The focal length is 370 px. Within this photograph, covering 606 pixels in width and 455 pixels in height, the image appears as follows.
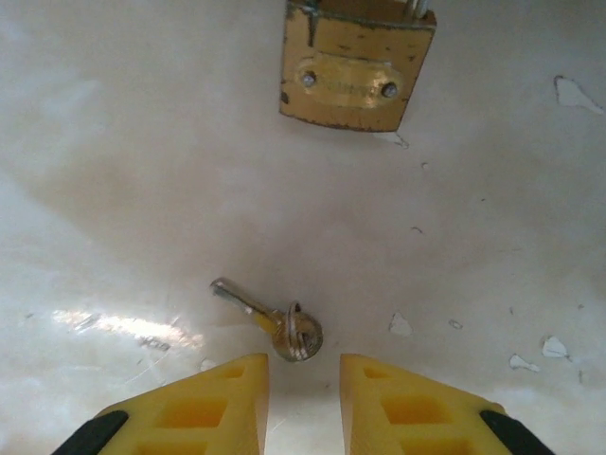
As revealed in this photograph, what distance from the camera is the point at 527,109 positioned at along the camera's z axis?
10.0cm

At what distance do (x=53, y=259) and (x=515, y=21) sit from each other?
0.137m

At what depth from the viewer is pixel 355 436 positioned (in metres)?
0.073

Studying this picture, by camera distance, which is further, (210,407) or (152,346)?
(152,346)

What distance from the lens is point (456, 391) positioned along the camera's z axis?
2.79 inches

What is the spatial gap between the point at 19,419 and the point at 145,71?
0.337ft

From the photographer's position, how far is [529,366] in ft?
0.362

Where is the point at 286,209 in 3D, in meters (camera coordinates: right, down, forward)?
(-0.004, -0.006, 0.100)

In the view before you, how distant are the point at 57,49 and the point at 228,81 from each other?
43 millimetres

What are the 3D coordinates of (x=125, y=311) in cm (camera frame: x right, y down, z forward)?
(-4.9, 2.2, 10.2)

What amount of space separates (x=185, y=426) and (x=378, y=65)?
8.1 centimetres

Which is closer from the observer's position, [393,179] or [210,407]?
[210,407]

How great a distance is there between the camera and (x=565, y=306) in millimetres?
108

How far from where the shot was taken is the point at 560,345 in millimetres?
110

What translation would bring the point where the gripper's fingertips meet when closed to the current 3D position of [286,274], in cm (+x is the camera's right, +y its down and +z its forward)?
(-0.5, -2.4, 0.9)

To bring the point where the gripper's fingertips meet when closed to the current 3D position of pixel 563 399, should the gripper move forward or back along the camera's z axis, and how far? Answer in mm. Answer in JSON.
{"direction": "forward", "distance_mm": 19}

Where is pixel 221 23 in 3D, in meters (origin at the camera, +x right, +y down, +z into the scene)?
(-0.021, -0.052, 0.093)

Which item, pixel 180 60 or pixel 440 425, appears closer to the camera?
pixel 440 425

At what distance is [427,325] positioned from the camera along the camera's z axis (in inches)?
4.21

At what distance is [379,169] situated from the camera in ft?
0.328

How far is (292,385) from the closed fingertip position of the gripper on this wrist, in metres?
0.017

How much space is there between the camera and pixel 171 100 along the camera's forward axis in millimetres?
95

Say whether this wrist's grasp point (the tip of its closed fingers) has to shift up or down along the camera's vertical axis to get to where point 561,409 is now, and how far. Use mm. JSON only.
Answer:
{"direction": "down", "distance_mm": 19}

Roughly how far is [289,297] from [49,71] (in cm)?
8.4

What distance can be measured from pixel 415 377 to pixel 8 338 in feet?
0.351
